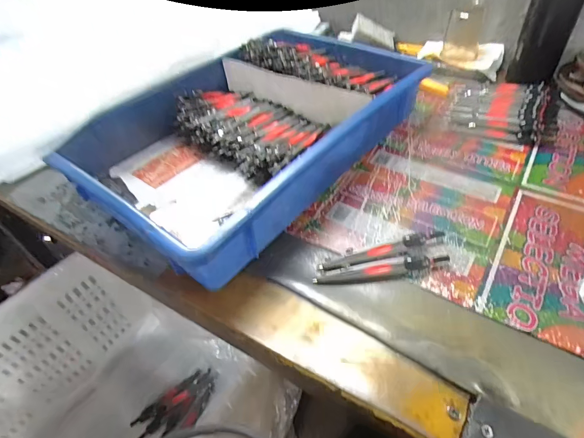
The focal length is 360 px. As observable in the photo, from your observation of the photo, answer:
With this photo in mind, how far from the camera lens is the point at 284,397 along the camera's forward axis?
0.467 meters

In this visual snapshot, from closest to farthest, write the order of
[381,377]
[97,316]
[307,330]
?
[381,377], [307,330], [97,316]

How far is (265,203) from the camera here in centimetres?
31.8

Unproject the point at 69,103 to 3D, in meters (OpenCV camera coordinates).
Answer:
(-0.486, -0.252, 0.802)

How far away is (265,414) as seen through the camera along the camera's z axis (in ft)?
1.522

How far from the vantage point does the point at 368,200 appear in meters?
0.412

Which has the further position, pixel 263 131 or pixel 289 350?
pixel 263 131

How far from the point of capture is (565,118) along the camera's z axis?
49.5 centimetres

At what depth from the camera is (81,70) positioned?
821 millimetres

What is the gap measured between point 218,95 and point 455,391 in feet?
1.530

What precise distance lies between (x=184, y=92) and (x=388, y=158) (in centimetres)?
30.0

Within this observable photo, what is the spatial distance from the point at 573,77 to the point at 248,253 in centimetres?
53.7

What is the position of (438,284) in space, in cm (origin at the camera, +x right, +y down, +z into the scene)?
(13.5, 6.0, 32.9)

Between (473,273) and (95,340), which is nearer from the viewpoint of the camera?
(473,273)

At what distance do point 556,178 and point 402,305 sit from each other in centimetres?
26.5

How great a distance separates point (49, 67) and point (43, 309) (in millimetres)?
542

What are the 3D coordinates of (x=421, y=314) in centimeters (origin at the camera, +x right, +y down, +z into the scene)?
(11.2, 8.3, 30.8)

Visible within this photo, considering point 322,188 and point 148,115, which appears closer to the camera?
point 322,188

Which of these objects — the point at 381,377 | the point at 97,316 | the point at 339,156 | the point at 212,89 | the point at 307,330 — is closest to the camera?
the point at 381,377

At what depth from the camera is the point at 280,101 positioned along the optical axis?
0.517 metres

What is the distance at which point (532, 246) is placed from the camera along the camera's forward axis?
13.79 inches

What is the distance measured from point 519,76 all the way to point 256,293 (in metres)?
0.529

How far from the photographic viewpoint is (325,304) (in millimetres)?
322
